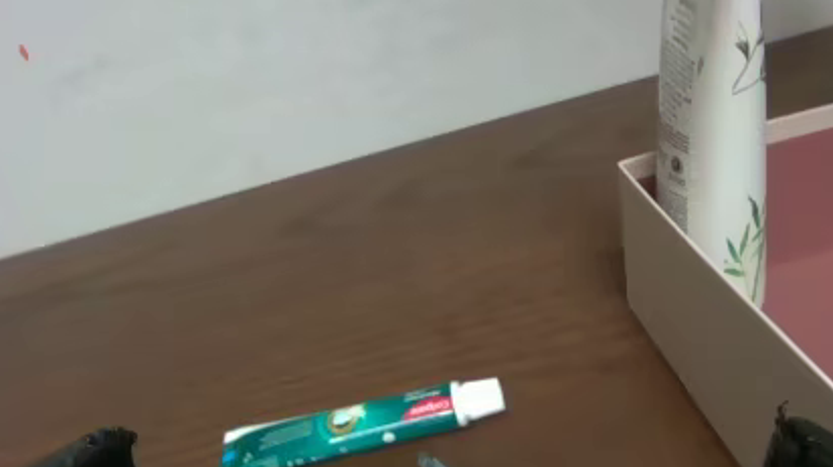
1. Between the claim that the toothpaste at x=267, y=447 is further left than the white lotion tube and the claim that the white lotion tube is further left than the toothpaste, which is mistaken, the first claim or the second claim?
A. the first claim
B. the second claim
B
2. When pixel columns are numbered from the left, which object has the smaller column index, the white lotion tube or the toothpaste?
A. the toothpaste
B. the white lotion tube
A
